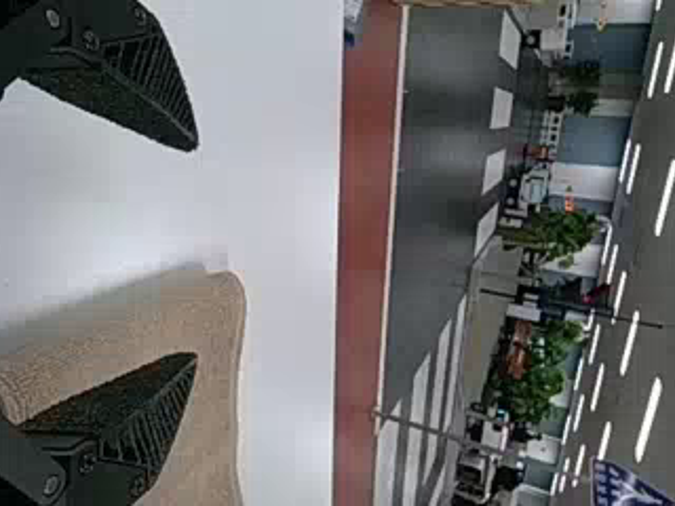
Estimate depth: pixel [492, 433]. A rough figure will do.

7.8 m.

Less than 6 m between the lens and pixel [357, 363]? Reply YES or NO.

YES.

What is the depth value of pixel [370, 260]? A rough figure will do.

3.1 m.

Can you measure pixel [218, 45] to pixel [410, 182]? A rough figure will do.

3.3 m.

